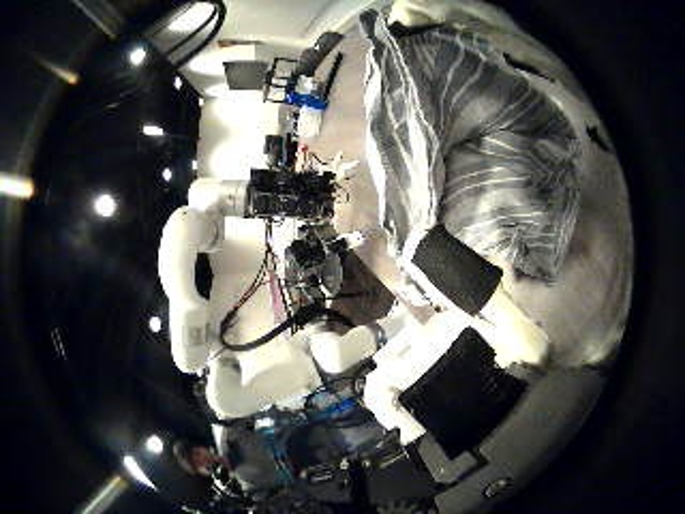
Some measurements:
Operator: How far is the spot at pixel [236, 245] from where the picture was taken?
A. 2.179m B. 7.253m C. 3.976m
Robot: C
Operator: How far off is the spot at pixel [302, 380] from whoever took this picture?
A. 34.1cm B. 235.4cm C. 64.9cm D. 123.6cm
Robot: A
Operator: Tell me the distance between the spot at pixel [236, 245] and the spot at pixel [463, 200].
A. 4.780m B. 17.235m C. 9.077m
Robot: A
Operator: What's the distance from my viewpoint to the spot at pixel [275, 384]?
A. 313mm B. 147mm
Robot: A
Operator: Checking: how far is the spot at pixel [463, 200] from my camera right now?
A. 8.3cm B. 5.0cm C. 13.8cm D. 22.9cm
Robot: D
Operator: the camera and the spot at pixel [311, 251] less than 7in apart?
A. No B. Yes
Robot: A
